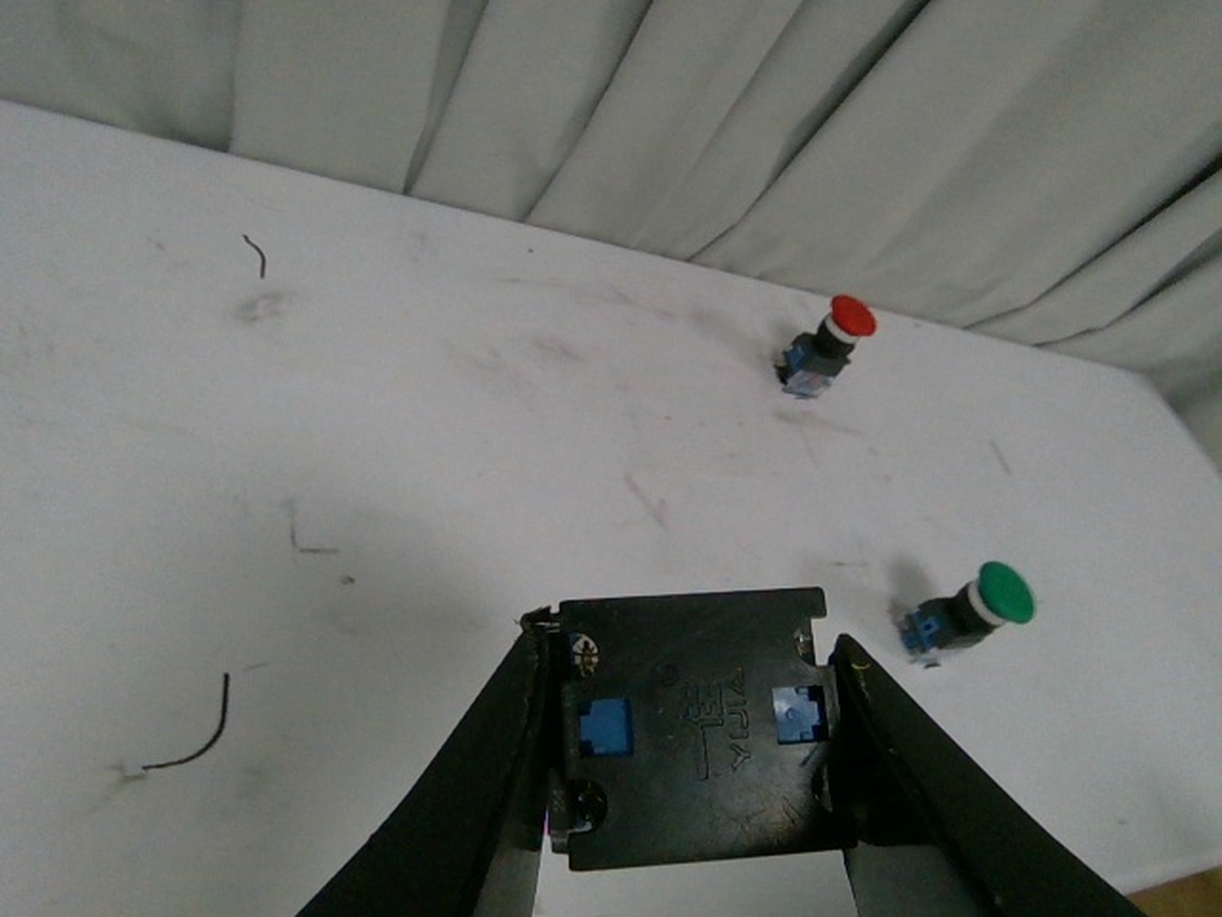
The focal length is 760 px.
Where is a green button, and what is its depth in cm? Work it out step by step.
Location: (1007, 597)
Edge pixels: (982, 569), (1030, 617)
Size in the image = √((1030 − 982)² + (617 − 569)²) = 68 px
Actual size ≈ 3.7 cm
Distance from the camera = focal length × actual size / size in the image = 760 × 3.7 / 68 = 41.4 cm
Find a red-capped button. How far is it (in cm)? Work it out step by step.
Location: (854, 319)
Edge pixels: (830, 301), (873, 330)
Size in the image = √((873 − 830)² + (330 − 301)²) = 52 px
Actual size ≈ 3.6 cm
Distance from the camera = focal length × actual size / size in the image = 760 × 3.6 / 52 = 52.6 cm
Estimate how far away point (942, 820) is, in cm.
6.8
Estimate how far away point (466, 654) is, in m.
0.344
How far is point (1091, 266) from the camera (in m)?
0.667
